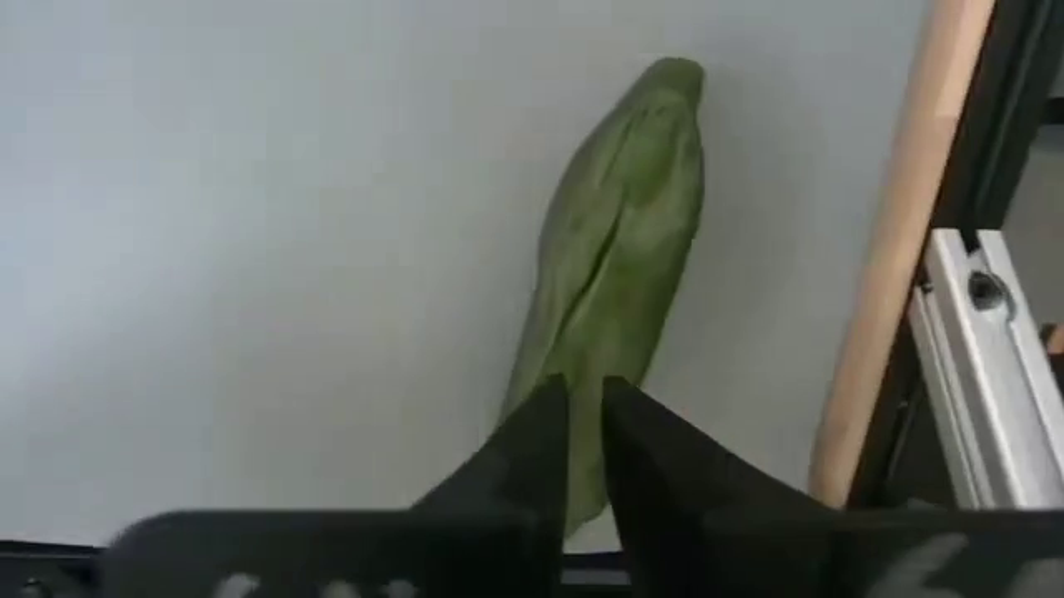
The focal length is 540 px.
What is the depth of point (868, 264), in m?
0.155
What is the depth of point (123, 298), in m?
0.159
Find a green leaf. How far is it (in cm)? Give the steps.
Location: (619, 249)
Edge pixels: (537, 267), (668, 311)
Size in the image = √((668 - 537)² + (311 - 267)²) = 138 px
Actual size ≈ 3.6 cm
Distance = focal length · actual size / size in the image = 540 · 3.6 / 138 = 14.1 cm
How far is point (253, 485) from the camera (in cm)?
18.2
